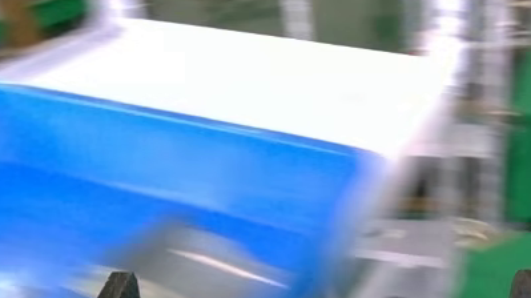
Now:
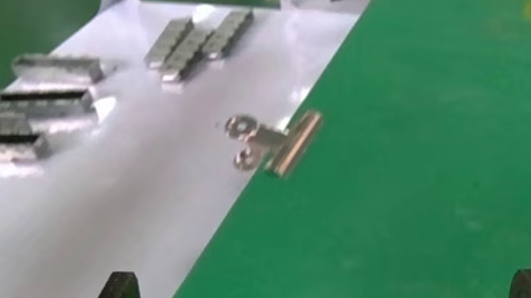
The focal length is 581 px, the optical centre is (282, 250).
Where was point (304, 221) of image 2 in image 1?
out of view
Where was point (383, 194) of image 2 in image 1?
out of view
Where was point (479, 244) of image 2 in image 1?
out of view
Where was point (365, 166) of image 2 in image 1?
out of view
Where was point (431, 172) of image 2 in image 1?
out of view
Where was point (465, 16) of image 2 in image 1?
out of view
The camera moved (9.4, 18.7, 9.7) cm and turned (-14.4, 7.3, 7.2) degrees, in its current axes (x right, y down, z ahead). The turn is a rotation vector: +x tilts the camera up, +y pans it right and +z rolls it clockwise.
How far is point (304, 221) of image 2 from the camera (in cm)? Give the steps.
In image 1: out of view, so can't triangulate
Depth ≈ 33.6 cm
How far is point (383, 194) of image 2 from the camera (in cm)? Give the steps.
In image 1: out of view, so can't triangulate
Depth ≈ 34.4 cm
